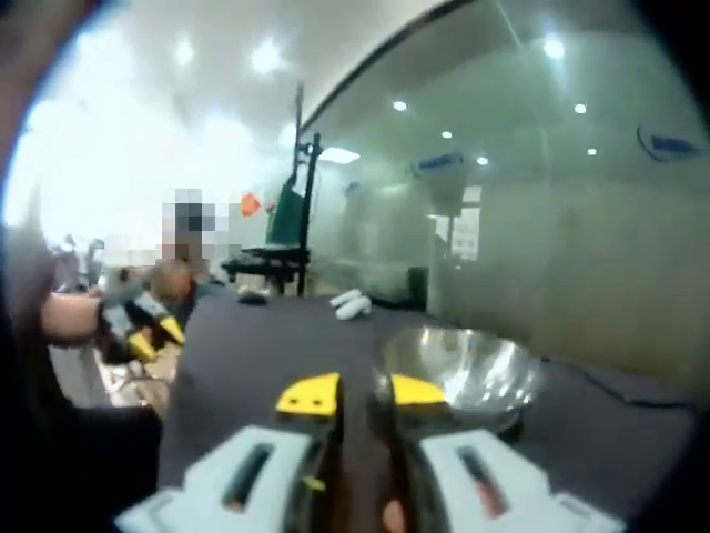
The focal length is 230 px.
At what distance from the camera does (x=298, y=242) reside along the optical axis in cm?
103.2

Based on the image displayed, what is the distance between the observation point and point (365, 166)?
1.183 m

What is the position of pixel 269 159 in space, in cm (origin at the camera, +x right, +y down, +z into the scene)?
(-125.2, -142.3, 262.1)

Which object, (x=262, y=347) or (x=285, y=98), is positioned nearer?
(x=262, y=347)

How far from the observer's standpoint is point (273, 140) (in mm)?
2546

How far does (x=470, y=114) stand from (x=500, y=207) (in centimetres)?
34.5

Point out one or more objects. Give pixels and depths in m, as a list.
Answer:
- stainless steel bowl [459, 370]: 0.271 m

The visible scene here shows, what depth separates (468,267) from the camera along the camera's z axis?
2.172 feet

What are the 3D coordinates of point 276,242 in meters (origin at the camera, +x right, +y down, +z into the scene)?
(-0.371, -0.109, 0.929)

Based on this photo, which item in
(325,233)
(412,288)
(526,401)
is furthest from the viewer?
(325,233)

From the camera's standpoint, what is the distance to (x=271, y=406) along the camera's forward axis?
233 millimetres

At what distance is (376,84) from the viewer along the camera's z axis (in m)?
1.079

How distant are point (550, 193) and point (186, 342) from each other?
0.872 meters

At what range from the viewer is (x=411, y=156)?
0.868m

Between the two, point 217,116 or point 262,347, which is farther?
point 217,116

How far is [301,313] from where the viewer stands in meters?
0.637

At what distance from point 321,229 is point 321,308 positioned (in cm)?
107.1

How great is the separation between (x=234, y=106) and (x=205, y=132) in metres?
0.526
